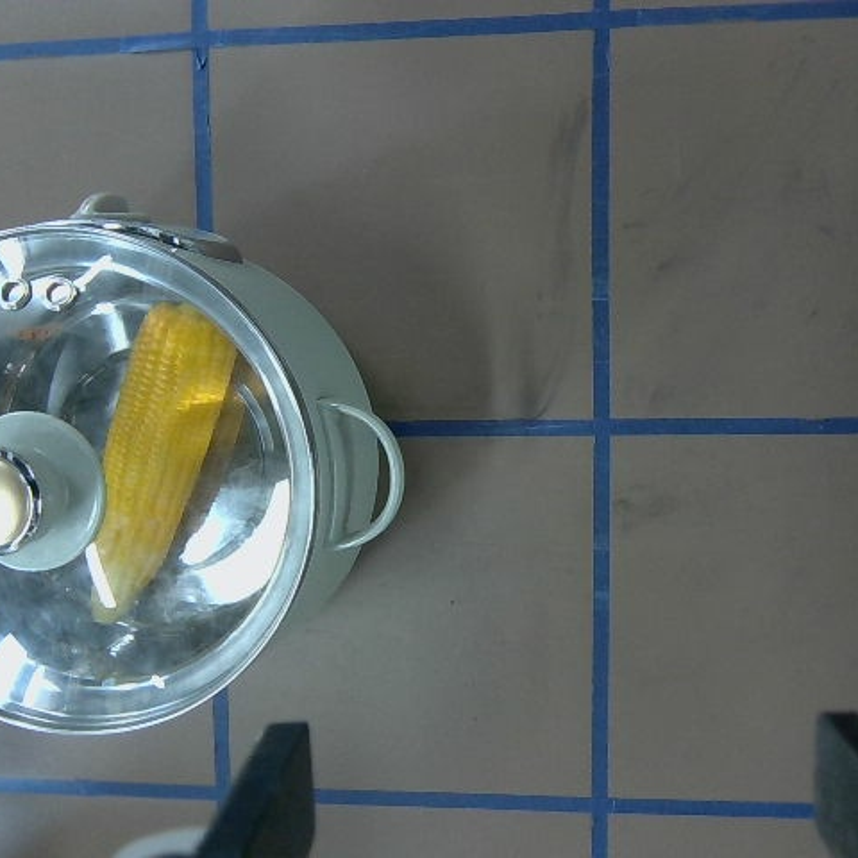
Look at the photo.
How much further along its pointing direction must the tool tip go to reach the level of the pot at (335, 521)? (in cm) 24.1 centimeters
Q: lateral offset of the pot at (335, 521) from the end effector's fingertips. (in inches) 3.6 inches left
